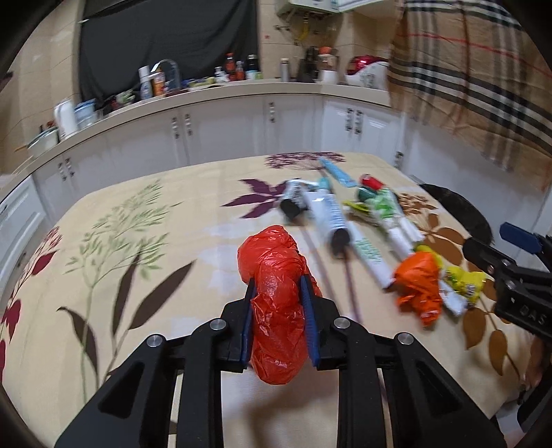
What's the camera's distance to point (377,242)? 22.0 cm
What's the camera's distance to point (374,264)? 18.2 cm
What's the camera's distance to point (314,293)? 9.6 cm
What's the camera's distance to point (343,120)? 94.3 cm
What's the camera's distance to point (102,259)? 19.9 cm
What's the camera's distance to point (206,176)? 36.7 cm
